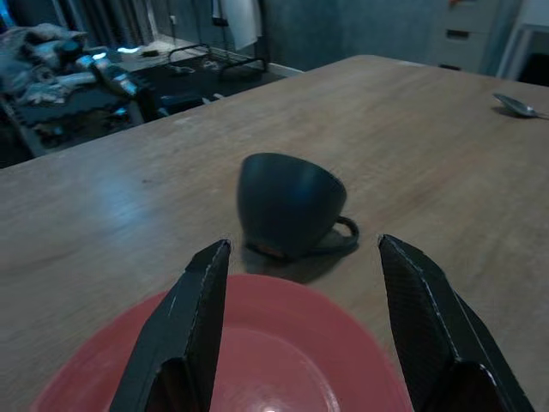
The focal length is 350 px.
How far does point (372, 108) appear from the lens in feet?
1.785

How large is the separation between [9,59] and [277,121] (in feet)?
4.563

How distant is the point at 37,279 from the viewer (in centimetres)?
27.6

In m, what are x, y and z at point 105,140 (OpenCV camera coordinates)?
(-0.244, -0.092, 0.487)

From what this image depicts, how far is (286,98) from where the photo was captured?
0.600 m

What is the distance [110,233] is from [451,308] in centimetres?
31.3

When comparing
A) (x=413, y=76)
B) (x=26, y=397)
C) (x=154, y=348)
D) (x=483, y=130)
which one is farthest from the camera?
(x=413, y=76)

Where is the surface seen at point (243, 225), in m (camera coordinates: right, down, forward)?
(-0.027, 0.015, 0.262)

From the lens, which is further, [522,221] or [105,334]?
[522,221]

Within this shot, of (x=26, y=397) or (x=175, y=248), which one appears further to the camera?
(x=175, y=248)

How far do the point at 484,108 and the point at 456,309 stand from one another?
21.86 inches

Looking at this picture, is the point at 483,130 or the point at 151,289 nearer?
the point at 151,289

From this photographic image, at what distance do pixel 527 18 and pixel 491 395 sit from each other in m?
1.676

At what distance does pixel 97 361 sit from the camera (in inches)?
7.95

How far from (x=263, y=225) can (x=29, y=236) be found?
23.0cm

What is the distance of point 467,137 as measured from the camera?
0.451 meters

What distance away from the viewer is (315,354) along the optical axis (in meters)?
0.216

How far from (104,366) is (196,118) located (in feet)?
1.335

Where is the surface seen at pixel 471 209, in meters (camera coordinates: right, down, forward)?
(0.183, 0.004, 0.331)

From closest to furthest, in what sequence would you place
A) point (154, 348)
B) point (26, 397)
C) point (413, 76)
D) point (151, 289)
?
point (154, 348), point (26, 397), point (151, 289), point (413, 76)

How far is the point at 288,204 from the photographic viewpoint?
9.84 inches

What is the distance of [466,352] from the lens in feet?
0.217

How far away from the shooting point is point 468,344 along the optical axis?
6.8cm
